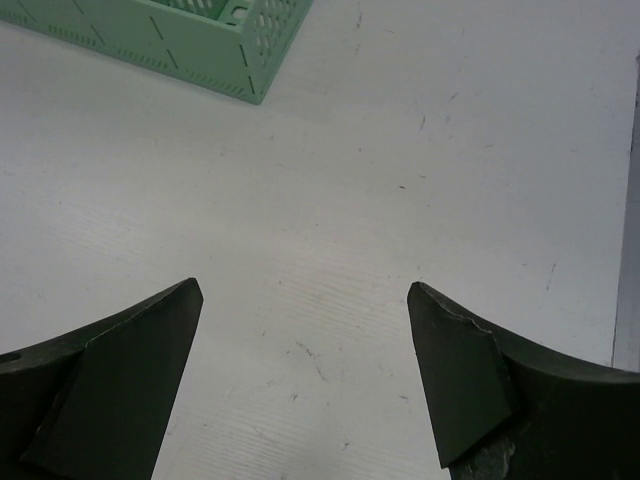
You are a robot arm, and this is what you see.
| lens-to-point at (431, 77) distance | 378 mm |
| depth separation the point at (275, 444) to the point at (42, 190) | 63 mm |
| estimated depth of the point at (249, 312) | 318 mm |
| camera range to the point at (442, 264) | 327 mm |
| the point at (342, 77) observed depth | 381 mm |
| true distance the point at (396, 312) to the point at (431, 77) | 230 mm |
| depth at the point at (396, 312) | 316 mm |
